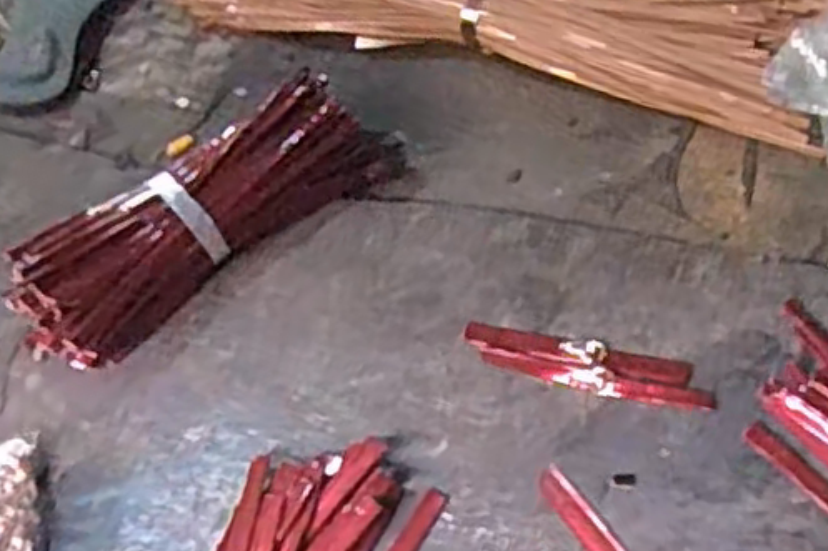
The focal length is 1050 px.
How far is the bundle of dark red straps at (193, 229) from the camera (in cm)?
72.4
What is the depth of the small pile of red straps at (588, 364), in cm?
66.1
